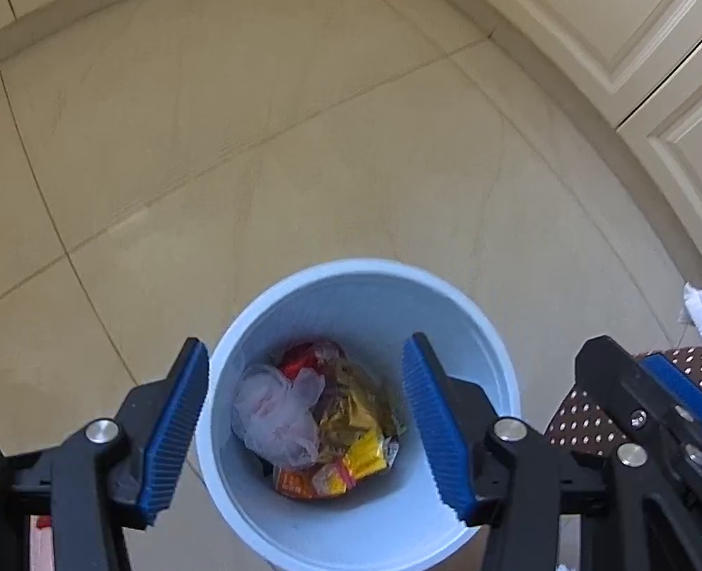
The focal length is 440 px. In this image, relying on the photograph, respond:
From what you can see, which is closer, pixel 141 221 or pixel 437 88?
pixel 141 221

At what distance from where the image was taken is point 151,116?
60.3 centimetres

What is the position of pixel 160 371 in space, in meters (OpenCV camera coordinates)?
(-0.238, 0.115, 0.509)

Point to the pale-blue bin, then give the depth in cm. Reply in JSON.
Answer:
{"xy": [355, 534], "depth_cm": 35.1}

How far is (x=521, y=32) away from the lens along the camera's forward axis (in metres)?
0.77

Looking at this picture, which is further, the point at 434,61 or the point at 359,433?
the point at 434,61

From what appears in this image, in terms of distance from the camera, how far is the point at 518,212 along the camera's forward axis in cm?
71.0

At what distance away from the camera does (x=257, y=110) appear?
649mm

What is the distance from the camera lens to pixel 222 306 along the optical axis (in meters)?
0.55

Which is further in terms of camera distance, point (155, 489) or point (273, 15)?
point (273, 15)

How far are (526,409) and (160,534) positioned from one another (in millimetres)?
541

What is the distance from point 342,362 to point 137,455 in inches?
16.18

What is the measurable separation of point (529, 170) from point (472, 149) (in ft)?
0.41

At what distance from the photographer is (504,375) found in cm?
32.9

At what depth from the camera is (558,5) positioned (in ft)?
2.13

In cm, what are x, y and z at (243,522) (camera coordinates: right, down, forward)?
(-6.7, 16.1, 25.5)

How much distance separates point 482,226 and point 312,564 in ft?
1.86

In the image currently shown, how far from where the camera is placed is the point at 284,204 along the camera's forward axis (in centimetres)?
61.3
